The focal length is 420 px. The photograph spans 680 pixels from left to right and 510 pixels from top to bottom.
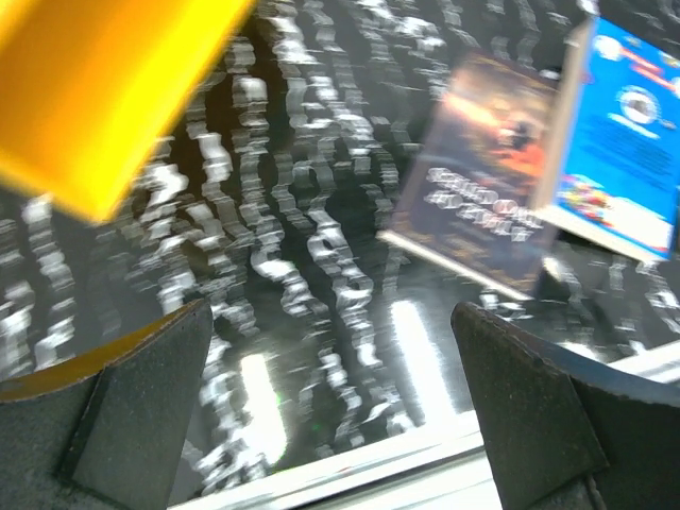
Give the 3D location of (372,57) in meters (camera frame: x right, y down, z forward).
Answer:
(0.032, -0.207, 0.424)

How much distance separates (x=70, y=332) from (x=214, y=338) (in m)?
0.132

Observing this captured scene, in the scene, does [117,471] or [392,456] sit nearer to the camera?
[117,471]

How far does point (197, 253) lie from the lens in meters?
0.389

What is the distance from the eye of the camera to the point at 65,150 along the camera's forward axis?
15.36 inches

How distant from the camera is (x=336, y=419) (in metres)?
0.365

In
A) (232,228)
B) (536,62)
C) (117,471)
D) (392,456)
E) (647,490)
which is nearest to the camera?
(647,490)

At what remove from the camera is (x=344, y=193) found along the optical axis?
39.9cm

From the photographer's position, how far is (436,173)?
1.239 ft

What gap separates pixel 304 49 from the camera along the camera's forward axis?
426 mm

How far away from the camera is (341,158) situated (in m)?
0.406

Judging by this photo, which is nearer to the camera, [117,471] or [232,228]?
[117,471]

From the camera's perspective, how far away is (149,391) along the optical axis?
97mm

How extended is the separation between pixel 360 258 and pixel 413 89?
0.182 meters

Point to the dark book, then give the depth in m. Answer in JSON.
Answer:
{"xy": [483, 186], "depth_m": 0.377}

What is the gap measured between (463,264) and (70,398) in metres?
0.334

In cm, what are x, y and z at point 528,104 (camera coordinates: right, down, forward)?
(17.8, -14.7, 39.1)

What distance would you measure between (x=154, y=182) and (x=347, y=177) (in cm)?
18.8
